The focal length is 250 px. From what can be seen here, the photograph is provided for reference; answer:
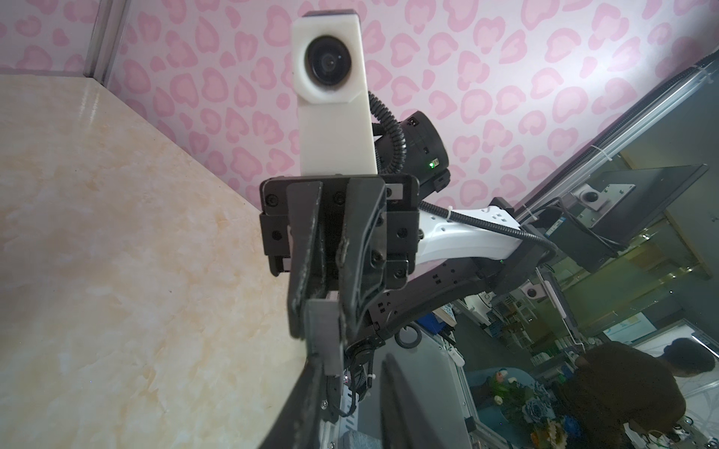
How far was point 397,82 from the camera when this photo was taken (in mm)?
573

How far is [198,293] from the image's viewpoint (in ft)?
1.391

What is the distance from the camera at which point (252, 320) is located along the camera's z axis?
0.459m

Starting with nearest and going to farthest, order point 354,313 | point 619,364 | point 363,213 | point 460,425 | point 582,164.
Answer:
1. point 354,313
2. point 363,213
3. point 582,164
4. point 460,425
5. point 619,364

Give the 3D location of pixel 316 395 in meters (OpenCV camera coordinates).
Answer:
(-0.010, 0.047, 0.074)

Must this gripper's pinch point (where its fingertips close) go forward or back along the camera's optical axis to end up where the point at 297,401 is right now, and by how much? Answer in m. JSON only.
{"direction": "back", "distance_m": 0.024}

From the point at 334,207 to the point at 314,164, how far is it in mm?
26

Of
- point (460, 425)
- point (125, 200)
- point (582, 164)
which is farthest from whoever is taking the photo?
point (460, 425)

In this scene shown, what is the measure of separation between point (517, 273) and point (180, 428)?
46.4cm

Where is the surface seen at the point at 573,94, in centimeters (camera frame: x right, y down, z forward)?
(49.4, -26.6, 55.7)

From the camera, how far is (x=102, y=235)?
1.250 feet

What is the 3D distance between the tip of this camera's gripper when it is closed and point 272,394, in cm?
38.6

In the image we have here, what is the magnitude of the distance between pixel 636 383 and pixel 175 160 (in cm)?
198.1

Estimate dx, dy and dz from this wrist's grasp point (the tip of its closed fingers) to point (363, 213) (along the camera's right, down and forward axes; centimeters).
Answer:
(0.7, -5.5, 2.7)

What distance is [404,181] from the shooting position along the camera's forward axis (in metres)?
0.161

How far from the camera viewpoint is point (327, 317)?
0.291ft

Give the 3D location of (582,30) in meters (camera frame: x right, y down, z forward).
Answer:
(0.467, -0.363, 0.506)

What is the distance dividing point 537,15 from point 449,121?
0.235m

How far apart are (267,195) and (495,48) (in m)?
0.617

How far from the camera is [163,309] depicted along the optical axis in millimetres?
373

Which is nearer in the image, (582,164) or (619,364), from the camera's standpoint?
(582,164)

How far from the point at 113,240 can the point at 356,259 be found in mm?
467

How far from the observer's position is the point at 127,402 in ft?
0.940

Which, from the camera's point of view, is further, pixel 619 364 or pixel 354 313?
pixel 619 364

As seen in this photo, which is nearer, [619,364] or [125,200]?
[125,200]

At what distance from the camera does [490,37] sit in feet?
1.724

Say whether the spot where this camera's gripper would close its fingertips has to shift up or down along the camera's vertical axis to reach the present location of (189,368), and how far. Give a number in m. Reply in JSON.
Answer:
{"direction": "down", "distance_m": 0.137}
